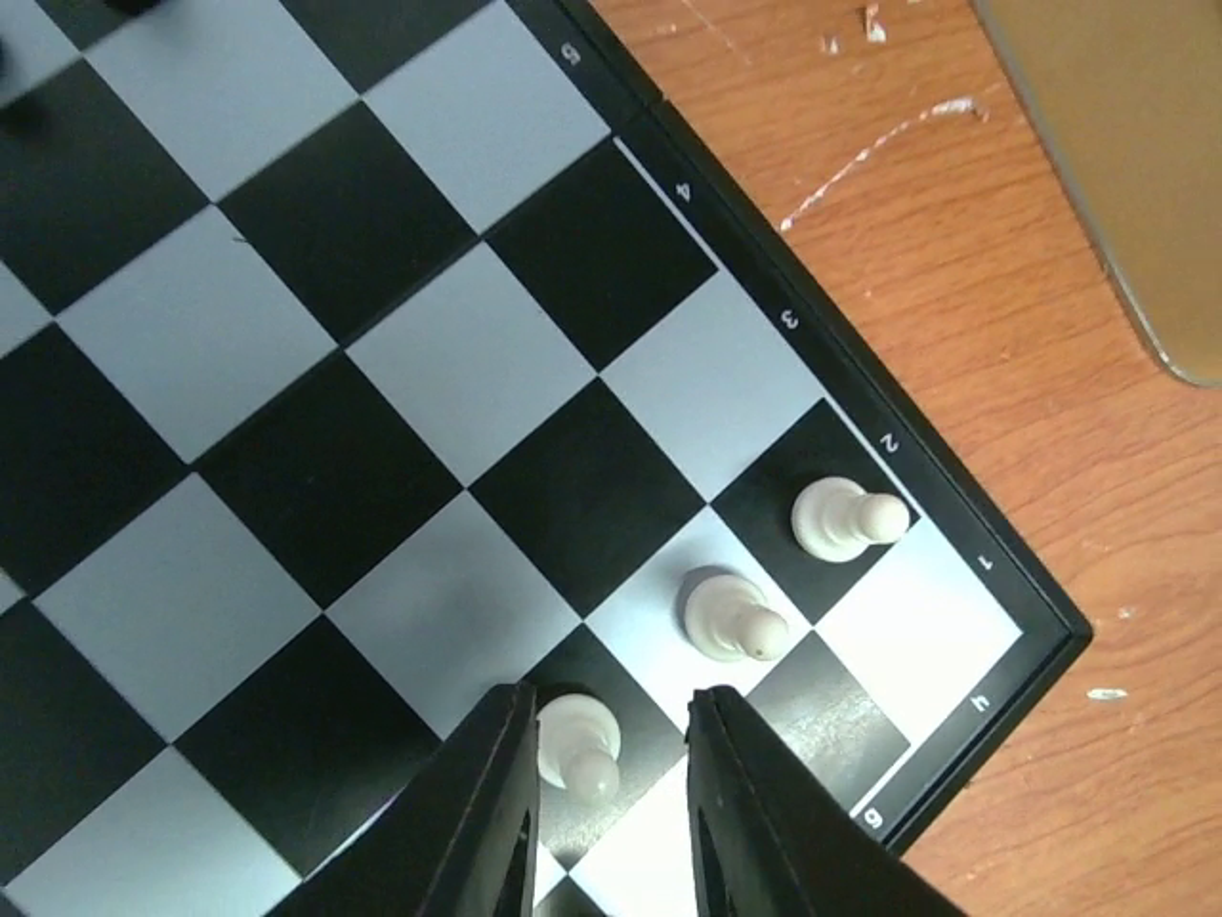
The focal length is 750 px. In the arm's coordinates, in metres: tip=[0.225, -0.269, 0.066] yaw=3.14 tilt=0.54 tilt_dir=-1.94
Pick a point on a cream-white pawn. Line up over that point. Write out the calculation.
Cream-white pawn: pixel (732, 625)
Where the gripper would land: (570, 671)
Error right in the image ≈ 0.024 m
Error up in the image ≈ 0.009 m
Image right, in the arm's axes = (cos(yaw), sin(yaw)) = (cos(3.14), sin(3.14)) = (-1.000, 0.002)
Image up, in the arm's axes = (-sin(yaw), cos(yaw)) = (-0.002, -1.000)
Move = error right × image right + error up × image up = 0.024 × (-1.000, 0.002) + 0.009 × (-0.002, -1.000) = (-0.024, -0.009) m
Goal = tip + move = (0.225, -0.269) + (-0.024, -0.009) = (0.201, -0.278) m
Length of the move = √((-0.024)² + (-0.009)²) = 0.026 m
Lined up to begin with (within 0.02 m)? 0.026 ≥ 0.02, so no
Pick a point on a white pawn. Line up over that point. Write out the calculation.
White pawn: pixel (837, 520)
Where the gripper would land: (570, 671)
Error right in the image ≈ 0.046 m
Error up in the image ≈ 0.026 m
Image right, in the arm's axes = (cos(yaw), sin(yaw)) = (cos(3.14), sin(3.14)) = (-1.000, 0.002)
Image up, in the arm's axes = (-sin(yaw), cos(yaw)) = (-0.002, -1.000)
Move = error right × image right + error up × image up = 0.046 × (-1.000, 0.002) + 0.026 × (-0.002, -1.000) = (-0.046, -0.026) m
Goal = tip + move = (0.225, -0.269) + (-0.046, -0.026) = (0.179, -0.295) m
Length of the move = √((-0.046)² + (-0.026)²) = 0.053 m
Lined up to begin with (within 0.02 m)? 0.053 ≥ 0.02, so no
